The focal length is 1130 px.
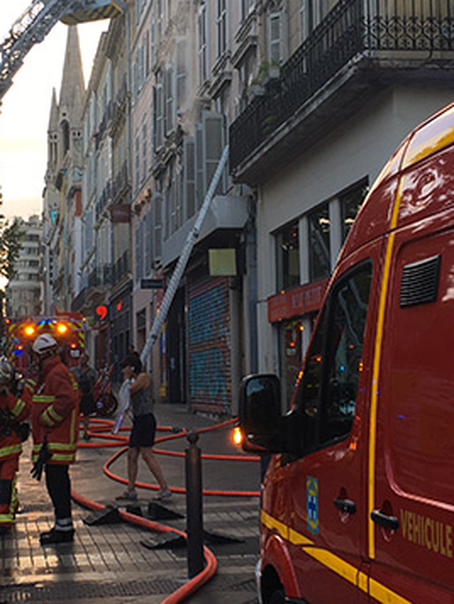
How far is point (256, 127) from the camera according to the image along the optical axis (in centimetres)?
2077

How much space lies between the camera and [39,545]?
9.40 m

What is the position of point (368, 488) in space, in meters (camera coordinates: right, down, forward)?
(0.43, 0.56, 3.47)

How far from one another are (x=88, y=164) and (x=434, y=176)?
6152 centimetres

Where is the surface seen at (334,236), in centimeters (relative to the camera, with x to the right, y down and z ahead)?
(167, -103, 1773)

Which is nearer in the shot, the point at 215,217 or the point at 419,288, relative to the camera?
the point at 419,288

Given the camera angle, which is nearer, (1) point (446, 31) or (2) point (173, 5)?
(1) point (446, 31)

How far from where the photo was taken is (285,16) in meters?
21.0

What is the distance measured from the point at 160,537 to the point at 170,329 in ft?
78.6

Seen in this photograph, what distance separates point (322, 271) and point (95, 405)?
853 cm

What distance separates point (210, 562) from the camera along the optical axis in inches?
305

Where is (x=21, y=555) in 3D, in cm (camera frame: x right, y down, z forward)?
(-165, 203, 897)

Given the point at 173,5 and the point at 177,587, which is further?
the point at 173,5

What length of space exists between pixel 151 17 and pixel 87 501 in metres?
29.0

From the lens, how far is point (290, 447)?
14.5 feet

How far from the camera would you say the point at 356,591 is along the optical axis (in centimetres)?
356

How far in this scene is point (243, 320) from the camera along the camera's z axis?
24.8 meters

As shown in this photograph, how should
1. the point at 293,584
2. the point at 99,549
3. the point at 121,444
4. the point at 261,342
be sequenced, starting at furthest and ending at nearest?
the point at 261,342, the point at 121,444, the point at 99,549, the point at 293,584

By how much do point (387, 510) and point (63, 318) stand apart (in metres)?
26.4

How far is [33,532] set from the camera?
10.2 metres

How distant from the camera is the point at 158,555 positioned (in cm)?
891

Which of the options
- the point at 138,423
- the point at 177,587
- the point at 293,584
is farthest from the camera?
the point at 138,423

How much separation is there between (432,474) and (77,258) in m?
72.2
